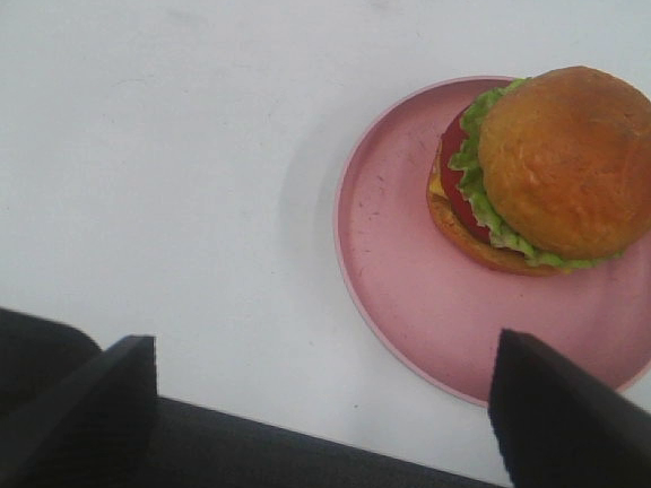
front-most of the burger at x=557, y=168, the pink plate at x=416, y=306: burger
est. distance the burger at x=557, y=168 to the pink plate at x=416, y=306 (cm): 11.6
viewer distance to point x=560, y=137 (cm): 26.7
point x=404, y=84 or point x=113, y=411 in front: point x=113, y=411
